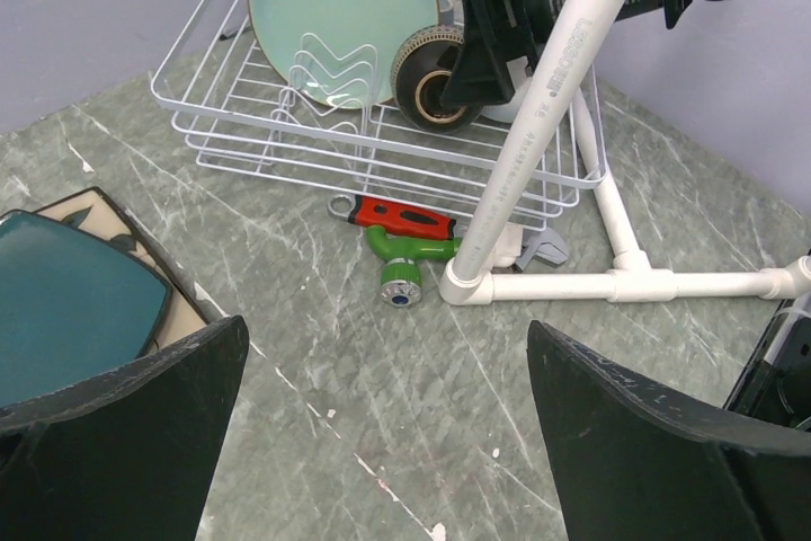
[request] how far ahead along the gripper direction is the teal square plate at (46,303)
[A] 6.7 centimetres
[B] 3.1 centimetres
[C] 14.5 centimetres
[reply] [C] 14.5 centimetres
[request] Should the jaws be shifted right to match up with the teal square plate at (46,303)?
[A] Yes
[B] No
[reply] [B] No
